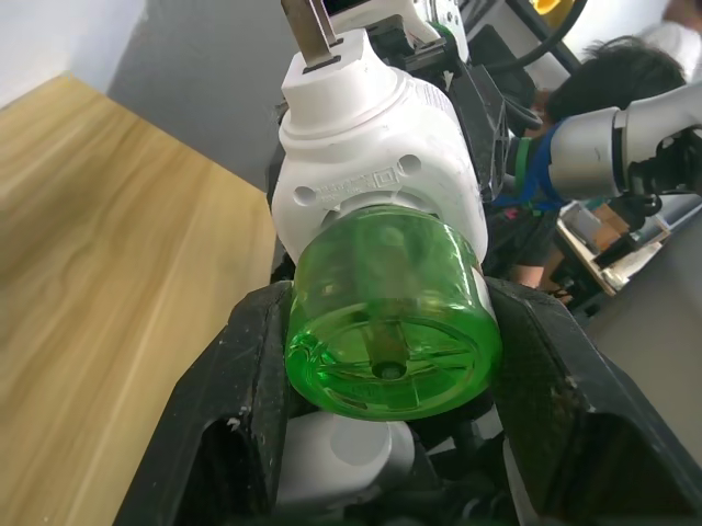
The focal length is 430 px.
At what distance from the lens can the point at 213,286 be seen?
432 millimetres

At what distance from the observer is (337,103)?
95 millimetres

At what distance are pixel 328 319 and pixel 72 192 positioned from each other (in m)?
0.42

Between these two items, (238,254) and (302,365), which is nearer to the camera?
(302,365)

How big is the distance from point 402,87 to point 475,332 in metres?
0.06

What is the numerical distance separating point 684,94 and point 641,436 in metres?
0.28

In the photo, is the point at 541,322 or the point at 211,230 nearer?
the point at 541,322

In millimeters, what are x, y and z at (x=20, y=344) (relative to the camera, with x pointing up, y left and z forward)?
(-56, 221, 292)

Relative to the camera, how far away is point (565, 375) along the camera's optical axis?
0.205 feet

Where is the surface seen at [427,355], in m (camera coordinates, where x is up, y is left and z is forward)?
(-0.017, -0.014, 0.081)

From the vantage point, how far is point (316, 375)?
0.09 meters

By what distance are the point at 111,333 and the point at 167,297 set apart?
0.206 feet

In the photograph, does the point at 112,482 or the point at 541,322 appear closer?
the point at 541,322

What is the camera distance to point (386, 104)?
9.7 cm

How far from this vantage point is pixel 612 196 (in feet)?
0.97

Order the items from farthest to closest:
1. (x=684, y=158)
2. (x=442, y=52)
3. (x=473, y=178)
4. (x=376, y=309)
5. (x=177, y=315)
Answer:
1. (x=177, y=315)
2. (x=684, y=158)
3. (x=442, y=52)
4. (x=473, y=178)
5. (x=376, y=309)

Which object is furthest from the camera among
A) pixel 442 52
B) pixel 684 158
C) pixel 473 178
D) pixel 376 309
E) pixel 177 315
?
pixel 177 315

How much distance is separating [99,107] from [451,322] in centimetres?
56.6

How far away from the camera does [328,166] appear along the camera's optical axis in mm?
100

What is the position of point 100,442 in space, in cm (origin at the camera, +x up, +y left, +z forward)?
(-11.9, 16.4, 28.6)

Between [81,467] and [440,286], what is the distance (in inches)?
11.62

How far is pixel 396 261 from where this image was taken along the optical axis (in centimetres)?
7.9

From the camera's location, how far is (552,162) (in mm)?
306
